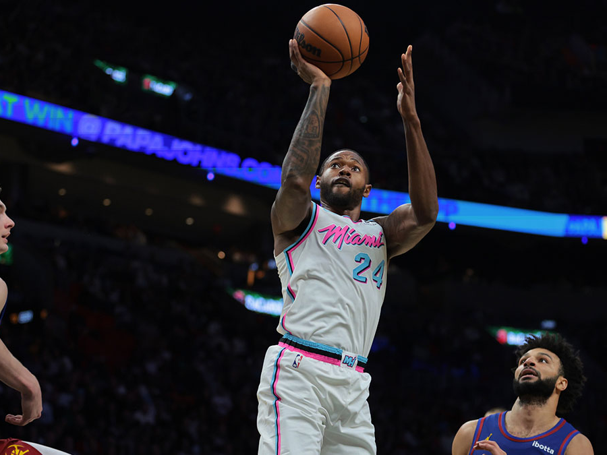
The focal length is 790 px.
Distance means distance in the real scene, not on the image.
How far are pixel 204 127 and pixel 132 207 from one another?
4.31 metres

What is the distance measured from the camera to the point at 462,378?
60.1 feet

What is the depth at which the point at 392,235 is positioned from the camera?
3.95 metres

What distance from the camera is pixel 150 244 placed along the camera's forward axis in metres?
21.9

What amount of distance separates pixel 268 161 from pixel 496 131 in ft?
37.9

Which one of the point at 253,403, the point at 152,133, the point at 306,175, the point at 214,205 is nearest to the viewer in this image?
the point at 306,175

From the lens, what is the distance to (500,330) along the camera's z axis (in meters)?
22.1

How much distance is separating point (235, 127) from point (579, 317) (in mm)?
12795

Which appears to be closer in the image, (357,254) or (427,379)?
(357,254)

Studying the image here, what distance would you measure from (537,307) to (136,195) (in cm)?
1286

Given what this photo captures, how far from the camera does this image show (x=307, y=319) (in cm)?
358

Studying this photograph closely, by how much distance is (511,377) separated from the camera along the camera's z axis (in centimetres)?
1858

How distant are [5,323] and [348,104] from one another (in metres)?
13.5

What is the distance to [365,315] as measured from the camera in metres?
3.70

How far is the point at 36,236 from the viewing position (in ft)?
55.2

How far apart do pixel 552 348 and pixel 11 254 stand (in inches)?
517

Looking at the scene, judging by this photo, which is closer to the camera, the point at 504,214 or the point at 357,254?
the point at 357,254

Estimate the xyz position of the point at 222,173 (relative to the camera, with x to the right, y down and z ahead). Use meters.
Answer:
(-1.92, -1.28, 18.83)

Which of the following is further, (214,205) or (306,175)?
(214,205)

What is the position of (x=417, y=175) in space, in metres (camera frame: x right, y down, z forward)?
(0.54, -0.25, 3.80)

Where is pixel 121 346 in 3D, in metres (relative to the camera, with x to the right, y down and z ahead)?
(-3.45, 2.26, 15.05)

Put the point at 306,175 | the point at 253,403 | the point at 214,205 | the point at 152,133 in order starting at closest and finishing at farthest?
the point at 306,175 < the point at 253,403 < the point at 152,133 < the point at 214,205

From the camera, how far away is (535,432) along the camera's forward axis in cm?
431
